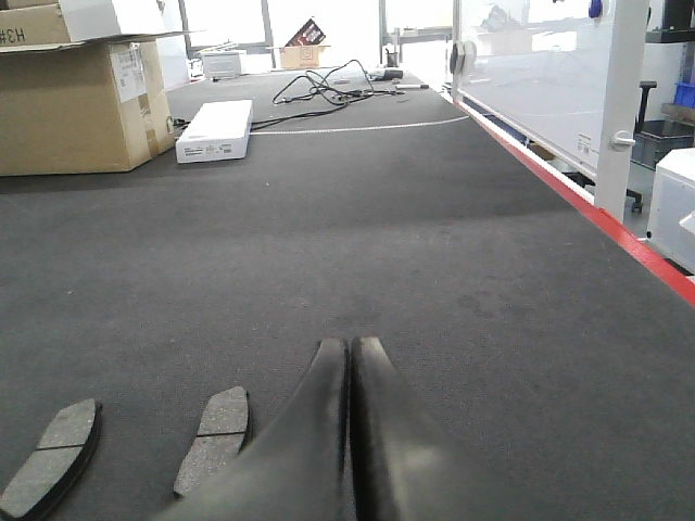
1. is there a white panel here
Yep
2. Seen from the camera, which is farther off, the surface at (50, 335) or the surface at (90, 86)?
The surface at (90, 86)
